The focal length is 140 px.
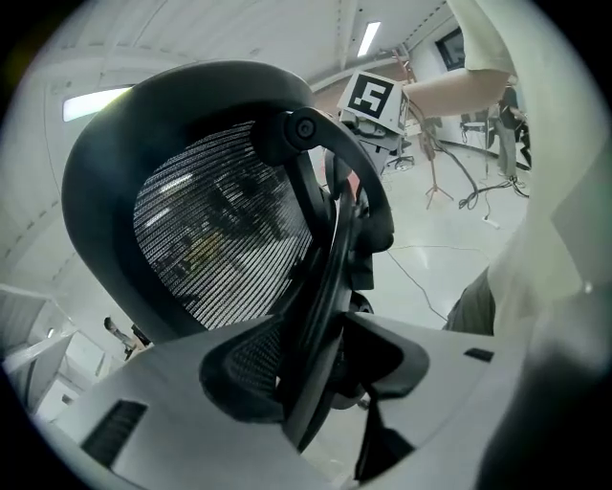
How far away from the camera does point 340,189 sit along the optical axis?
0.840ft

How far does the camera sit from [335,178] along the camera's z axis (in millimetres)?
244

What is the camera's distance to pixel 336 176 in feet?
0.798
